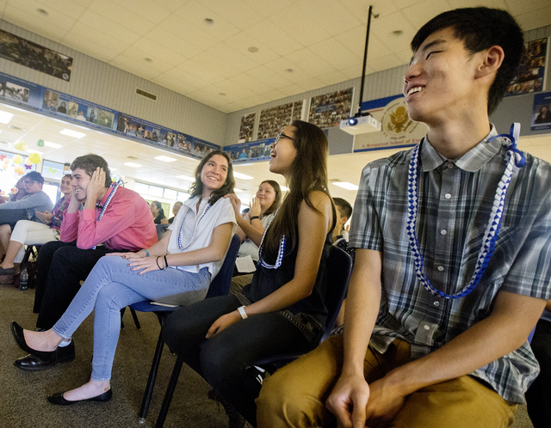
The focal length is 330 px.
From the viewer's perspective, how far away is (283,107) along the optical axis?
743cm

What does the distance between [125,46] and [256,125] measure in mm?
3137

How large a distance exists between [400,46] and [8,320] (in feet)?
19.4

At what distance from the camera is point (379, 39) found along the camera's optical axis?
16.7 ft

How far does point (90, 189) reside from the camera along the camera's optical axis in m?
2.16

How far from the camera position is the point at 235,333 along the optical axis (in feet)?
3.50

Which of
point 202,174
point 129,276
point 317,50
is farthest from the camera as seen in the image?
point 317,50

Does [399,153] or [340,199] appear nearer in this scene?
[399,153]

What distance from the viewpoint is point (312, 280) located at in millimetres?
1235

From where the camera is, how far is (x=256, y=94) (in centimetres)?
752

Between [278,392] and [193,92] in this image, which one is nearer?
[278,392]

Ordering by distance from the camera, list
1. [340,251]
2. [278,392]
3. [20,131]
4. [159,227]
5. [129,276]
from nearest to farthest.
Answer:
[278,392]
[340,251]
[129,276]
[159,227]
[20,131]

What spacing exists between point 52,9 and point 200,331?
649cm

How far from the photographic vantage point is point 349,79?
639 cm

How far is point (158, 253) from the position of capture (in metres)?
2.11

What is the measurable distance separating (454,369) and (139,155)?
10.4m

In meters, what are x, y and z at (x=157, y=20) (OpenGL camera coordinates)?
(-1.84, 3.05, -5.23)

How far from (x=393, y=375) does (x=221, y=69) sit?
6.83 m

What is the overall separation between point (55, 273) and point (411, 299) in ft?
6.69

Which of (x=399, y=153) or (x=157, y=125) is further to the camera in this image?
(x=157, y=125)

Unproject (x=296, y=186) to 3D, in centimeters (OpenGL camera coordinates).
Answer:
(9, 12, -148)

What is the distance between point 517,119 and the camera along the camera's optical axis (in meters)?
4.51

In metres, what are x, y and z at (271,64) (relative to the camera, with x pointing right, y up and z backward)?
(-0.07, 2.77, -6.19)
